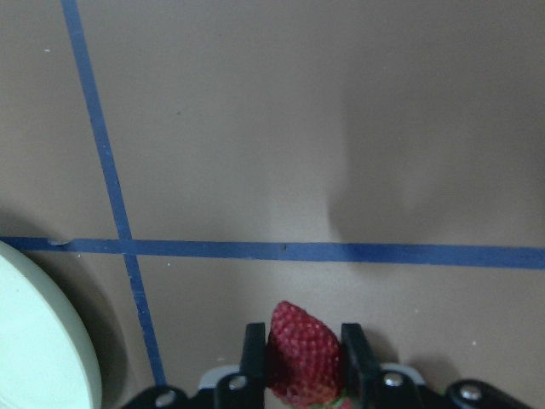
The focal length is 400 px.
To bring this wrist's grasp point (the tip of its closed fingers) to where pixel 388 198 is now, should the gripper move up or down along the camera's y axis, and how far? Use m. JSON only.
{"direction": "up", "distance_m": 0.061}

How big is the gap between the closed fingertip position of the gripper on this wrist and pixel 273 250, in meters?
0.058

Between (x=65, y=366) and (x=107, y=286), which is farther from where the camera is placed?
(x=65, y=366)

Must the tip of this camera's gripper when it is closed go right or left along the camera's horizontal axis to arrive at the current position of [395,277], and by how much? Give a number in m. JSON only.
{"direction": "right", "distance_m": 0.046}

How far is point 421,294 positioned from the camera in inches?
7.31

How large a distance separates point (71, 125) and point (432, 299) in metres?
0.213

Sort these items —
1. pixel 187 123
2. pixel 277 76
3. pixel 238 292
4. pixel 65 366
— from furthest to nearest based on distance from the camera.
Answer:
pixel 65 366 > pixel 238 292 > pixel 187 123 > pixel 277 76

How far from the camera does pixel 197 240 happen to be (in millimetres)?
220

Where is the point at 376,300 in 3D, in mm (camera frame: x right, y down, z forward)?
(51, 46, 194)

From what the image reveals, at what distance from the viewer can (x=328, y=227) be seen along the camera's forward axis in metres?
0.191

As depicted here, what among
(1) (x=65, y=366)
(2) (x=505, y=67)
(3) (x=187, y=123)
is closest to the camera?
(2) (x=505, y=67)

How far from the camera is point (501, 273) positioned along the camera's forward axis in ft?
0.561

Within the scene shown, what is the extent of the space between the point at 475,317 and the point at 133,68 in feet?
0.669

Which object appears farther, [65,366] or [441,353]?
[65,366]

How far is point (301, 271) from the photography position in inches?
8.00

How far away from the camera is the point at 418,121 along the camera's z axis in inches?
6.43

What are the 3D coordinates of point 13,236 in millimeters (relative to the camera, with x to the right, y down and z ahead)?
(-177, 21, 268)

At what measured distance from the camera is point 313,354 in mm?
132

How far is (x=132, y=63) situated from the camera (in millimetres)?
199

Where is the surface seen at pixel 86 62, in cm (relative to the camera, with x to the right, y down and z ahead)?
(-9.9, -7.6, 20.8)

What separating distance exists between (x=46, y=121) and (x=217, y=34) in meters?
0.121

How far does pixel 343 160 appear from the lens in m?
0.179

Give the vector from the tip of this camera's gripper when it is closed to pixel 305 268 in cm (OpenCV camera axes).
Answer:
(0.4, -2.6, 4.2)

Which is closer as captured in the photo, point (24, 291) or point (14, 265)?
point (14, 265)

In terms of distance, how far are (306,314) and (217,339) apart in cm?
10.8

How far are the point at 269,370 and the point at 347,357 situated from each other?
29 millimetres

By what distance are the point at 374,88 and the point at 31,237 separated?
0.774 feet
